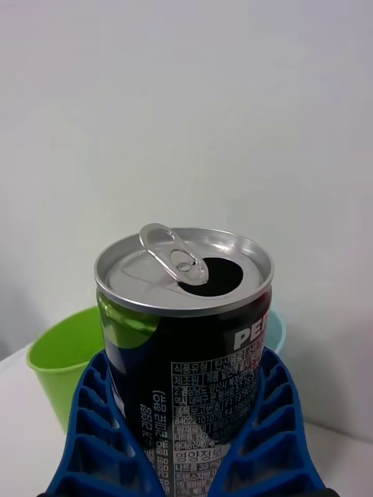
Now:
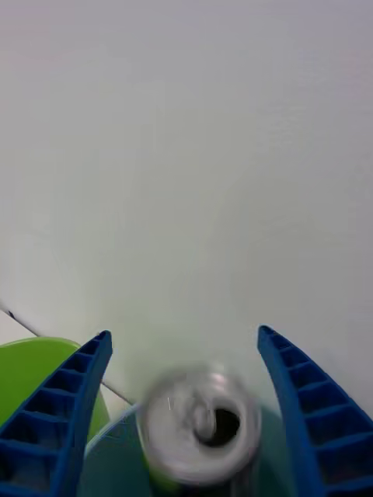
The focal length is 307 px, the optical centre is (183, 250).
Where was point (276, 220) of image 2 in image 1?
[234, 202]
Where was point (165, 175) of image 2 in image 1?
[176, 192]
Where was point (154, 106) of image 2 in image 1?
[167, 158]
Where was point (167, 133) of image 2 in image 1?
[175, 170]
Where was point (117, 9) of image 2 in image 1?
[145, 116]
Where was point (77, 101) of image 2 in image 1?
[123, 161]
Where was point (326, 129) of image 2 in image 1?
[245, 155]
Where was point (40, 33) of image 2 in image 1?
[101, 130]
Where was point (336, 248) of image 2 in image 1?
[263, 209]
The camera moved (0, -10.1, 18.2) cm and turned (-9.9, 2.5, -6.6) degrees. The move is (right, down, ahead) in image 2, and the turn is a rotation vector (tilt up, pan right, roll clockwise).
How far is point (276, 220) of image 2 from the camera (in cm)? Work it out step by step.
In image 1: (234, 202)
Lens distortion: small
Corrected for the turn = (234, 202) rotated by (9.9, -2.5, 6.6) degrees = (231, 152)
Disparity in y = 152 - 220 = -68 px
Pixels from centre = 152 - 250 = -98 px
Depth = (focal length · move down - pixels from centre · move ahead) / disparity = (307 · (-10.1) - (-98) · 18.2) / (-68) = (-3100.7 - (-1783.6)) / (-68) = -1317.1 / (-68) = 19.4 cm
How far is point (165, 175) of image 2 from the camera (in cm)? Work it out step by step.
In image 1: (176, 192)
Lens distortion: small
Corrected for the turn = (176, 192) rotated by (9.9, -2.5, 6.6) degrees = (172, 133)
Disparity in y = 133 - 175 = -42 px
Pixels from centre = 133 - 250 = -117 px
Depth = (focal length · move down - pixels from centre · move ahead) / disparity = (307 · (-10.1) - (-117) · 18.2) / (-42) = (-3100.7 - (-2129.4)) / (-42) = -971.3 / (-42) = 23.1 cm
